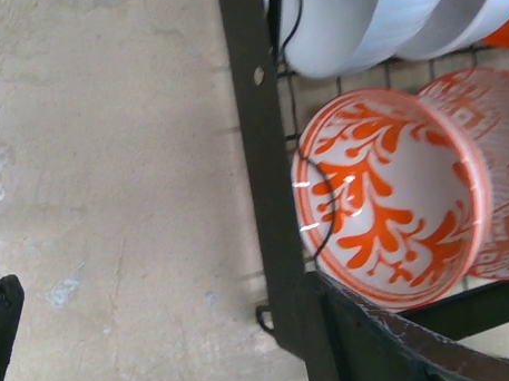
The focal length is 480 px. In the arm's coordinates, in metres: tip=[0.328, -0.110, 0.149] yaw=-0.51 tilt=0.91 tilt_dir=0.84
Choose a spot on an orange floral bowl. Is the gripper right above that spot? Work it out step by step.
Orange floral bowl: pixel (389, 166)
Going straight down, the gripper lands at: (112, 254)
Error right in the picture: about 0.154 m
Error up in the picture: about 0.052 m
Picture right, in the arm's axes = (cos(yaw), sin(yaw)) = (cos(-0.51), sin(-0.51)) = (0.873, -0.488)
Picture up, in the arm's axes = (-sin(yaw), cos(yaw)) = (0.488, 0.873)
Move = error right * picture right + error up * picture up = 0.154 * (0.873, -0.488) + 0.052 * (0.488, 0.873) = (0.160, -0.030) m
New position = tip + move = (0.328, -0.110) + (0.160, -0.030) = (0.488, -0.140) m
Length of the move = sqrt(0.160^2 + (-0.030)^2) = 0.163 m
Lined up (within 0.02 m)? 0.163 >= 0.02, so no
